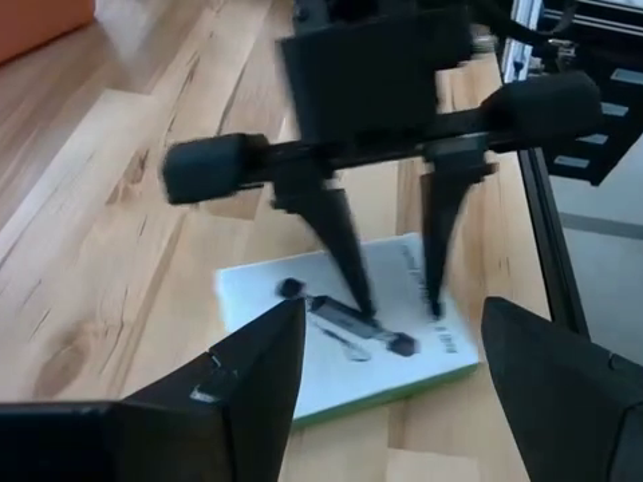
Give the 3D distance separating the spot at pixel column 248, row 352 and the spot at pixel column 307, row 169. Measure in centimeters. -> 13.0 centimeters.
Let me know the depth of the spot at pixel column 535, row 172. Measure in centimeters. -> 32.4 centimeters.
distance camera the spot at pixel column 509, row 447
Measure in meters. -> 0.201 meters.
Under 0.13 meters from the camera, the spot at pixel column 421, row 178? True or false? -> False.
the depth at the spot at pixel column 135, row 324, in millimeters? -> 230 millimeters.
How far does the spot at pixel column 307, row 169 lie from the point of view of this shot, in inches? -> 7.7 inches.
